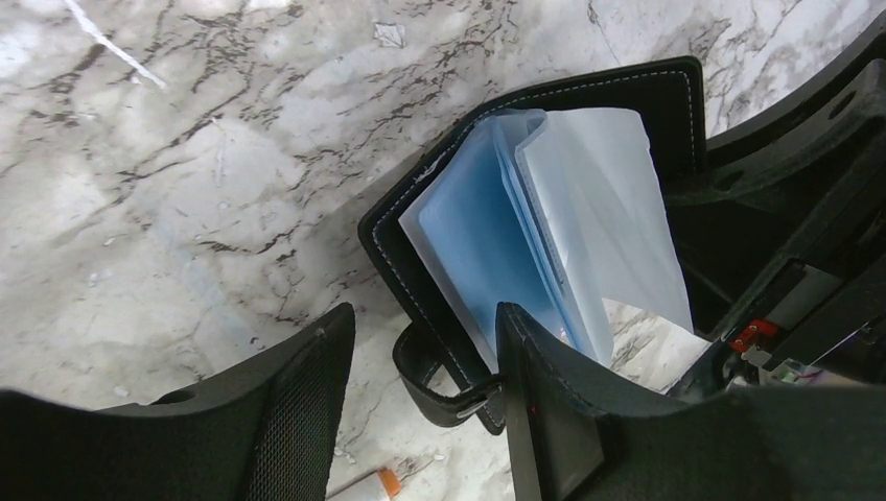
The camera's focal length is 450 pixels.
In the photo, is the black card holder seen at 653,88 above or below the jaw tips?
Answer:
The black card holder seen at 653,88 appears above the jaw tips in the photo.
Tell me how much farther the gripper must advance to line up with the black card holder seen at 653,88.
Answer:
Along the gripper's pointing direction, the black card holder seen at 653,88 lies ahead of the fingertips by 0.048 m.
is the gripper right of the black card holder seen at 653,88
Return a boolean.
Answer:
False
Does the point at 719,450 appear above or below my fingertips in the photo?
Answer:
The point at 719,450 appears below the fingertips in the photo.
